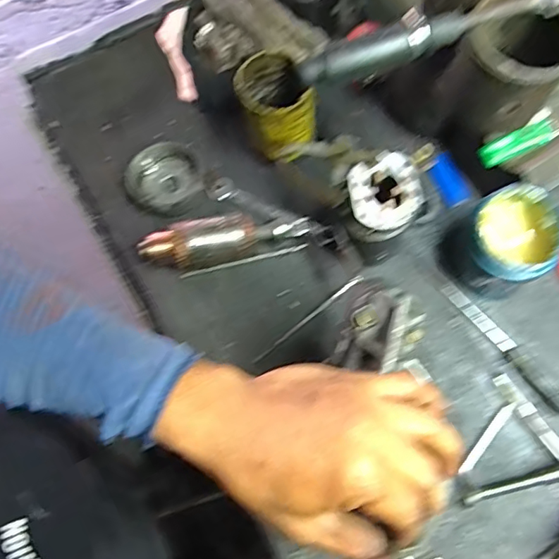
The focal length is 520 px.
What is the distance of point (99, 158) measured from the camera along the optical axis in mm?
655

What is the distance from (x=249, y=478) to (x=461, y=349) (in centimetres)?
35.4

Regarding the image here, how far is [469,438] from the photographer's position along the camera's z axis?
0.530m

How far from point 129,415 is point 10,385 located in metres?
0.072

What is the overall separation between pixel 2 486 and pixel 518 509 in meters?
0.456

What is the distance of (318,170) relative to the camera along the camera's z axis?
2.029 feet

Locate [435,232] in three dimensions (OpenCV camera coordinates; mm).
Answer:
(180, -55, 592)

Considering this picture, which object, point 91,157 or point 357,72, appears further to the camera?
point 91,157

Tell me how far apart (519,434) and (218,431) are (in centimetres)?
38.7

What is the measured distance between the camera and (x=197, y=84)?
67.3 cm

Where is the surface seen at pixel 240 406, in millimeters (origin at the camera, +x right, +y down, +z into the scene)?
(-21, 70, 294)

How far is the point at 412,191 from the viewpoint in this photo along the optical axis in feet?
1.593

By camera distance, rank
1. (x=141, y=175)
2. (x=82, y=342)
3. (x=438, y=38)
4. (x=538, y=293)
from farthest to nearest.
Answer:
(x=141, y=175)
(x=538, y=293)
(x=438, y=38)
(x=82, y=342)

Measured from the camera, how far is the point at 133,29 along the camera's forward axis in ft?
2.284

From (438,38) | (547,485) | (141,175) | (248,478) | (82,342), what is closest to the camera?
(248,478)

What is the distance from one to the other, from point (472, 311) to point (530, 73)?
26.2 cm

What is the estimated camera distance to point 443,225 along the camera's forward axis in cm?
59.1

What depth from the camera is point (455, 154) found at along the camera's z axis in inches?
23.90

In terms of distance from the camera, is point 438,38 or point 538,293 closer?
point 438,38

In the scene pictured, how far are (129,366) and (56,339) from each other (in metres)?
0.044

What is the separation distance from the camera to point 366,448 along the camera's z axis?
0.855 feet

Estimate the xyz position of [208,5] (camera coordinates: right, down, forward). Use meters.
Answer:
(-0.089, -0.350, 0.679)

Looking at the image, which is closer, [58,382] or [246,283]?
[58,382]
